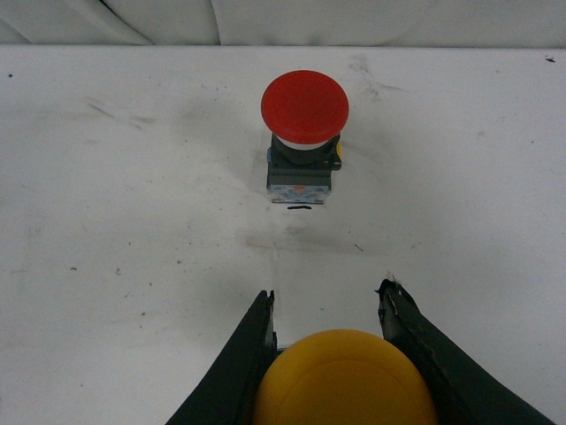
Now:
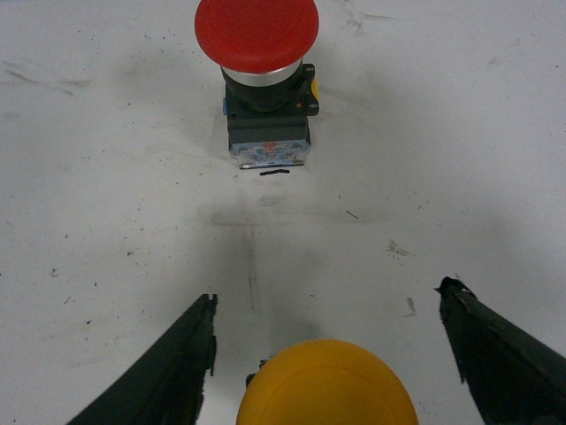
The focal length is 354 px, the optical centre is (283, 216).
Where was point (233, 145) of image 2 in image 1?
[271, 185]
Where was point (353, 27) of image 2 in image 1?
[371, 94]
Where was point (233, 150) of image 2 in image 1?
[270, 189]
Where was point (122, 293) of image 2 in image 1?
[171, 293]
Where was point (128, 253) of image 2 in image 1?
[178, 262]
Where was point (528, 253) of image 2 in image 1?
[496, 291]
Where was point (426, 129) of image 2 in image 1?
[423, 184]
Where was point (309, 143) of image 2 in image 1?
[329, 189]
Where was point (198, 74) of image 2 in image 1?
[243, 122]
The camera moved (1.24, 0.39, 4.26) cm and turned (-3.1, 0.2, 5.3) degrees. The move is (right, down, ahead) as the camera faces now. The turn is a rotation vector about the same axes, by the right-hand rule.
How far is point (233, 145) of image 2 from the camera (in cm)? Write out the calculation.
Same point in image 1: (271, 185)
Lens distortion: small
Without the rotation = (271, 185) rotated by (3.1, -0.2, -5.3) degrees = (266, 167)
Parallax in x = 266 - 233 = 33 px
Pixels from centre = 266 - 283 = -17 px
Depth = (focal length · move right - pixels from centre · move ahead) / parallax = (354 · 1.24 - (-17) · 4.26) / 33 = (438.96 - (-72.42)) / 33 = 511.38 / 33 = 15.5 cm
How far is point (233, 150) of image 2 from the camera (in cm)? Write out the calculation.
Same point in image 1: (270, 189)
Lens distortion: small
Without the rotation = (270, 189) rotated by (3.1, -0.2, -5.3) degrees = (265, 171)
Parallax in x = 265 - 233 = 32 px
Pixels from centre = 265 - 283 = -18 px
Depth = (focal length · move right - pixels from centre · move ahead) / parallax = (354 · 1.24 - (-18) · 4.26) / 32 = (438.96 - (-76.68)) / 32 = 515.64 / 32 = 16.1 cm
